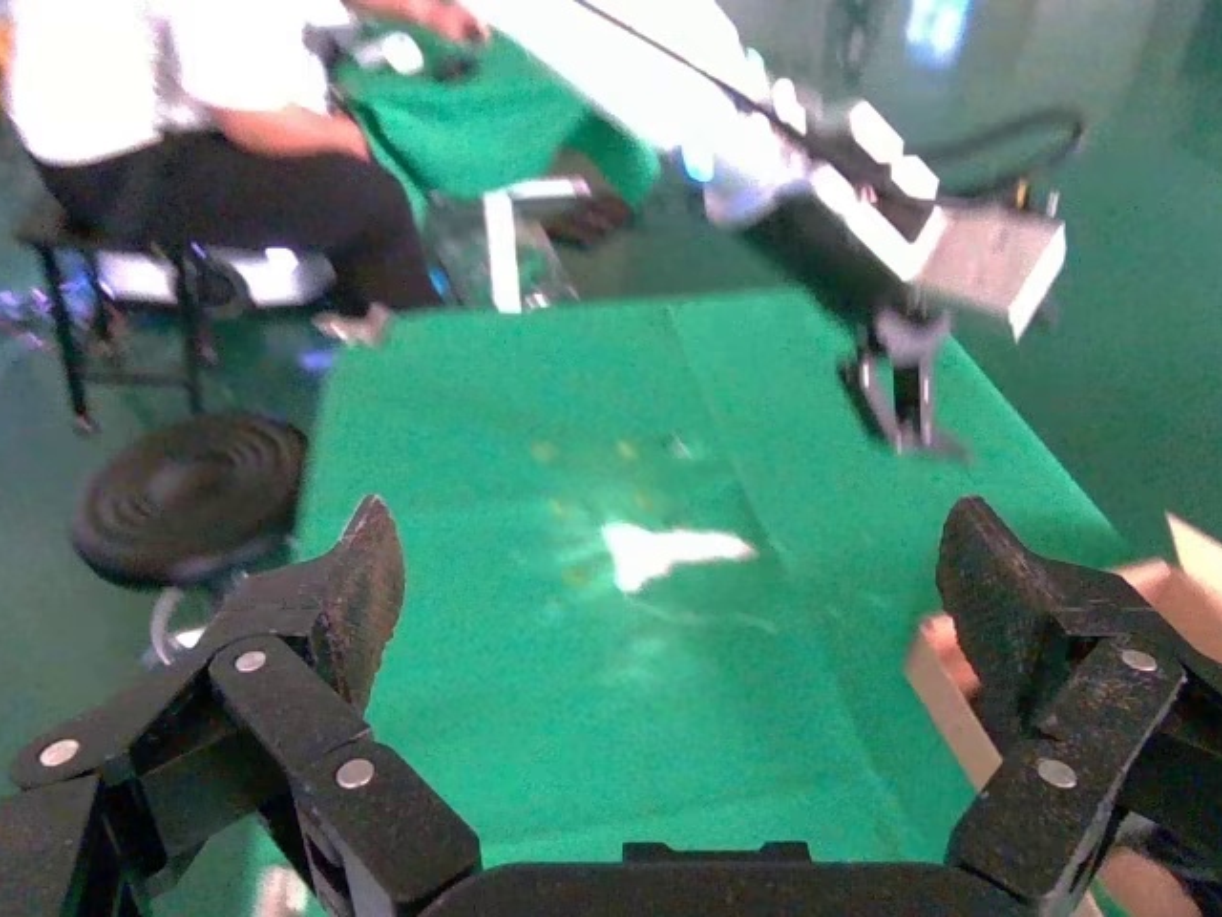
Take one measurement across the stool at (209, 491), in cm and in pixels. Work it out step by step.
Physical size ≈ 29.7 cm
Endpoints: (115, 581), (280, 425)
Size in pixels = sqrt((280 - 115)^2 + (581 - 425)^2) = 227 px
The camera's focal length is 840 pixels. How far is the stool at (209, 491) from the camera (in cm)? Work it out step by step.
Distance from the camera = focal length * physical size / size in pixels = 840 * 29.7 / 227 = 109.9 cm
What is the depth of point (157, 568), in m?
1.01
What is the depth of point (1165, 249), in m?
2.31
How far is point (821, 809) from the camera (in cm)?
45.7
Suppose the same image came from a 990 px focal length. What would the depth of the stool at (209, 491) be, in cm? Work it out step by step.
Distance from the camera = focal length * physical size / size in pixels = 990 * 29.7 / 227 = 129.5 cm
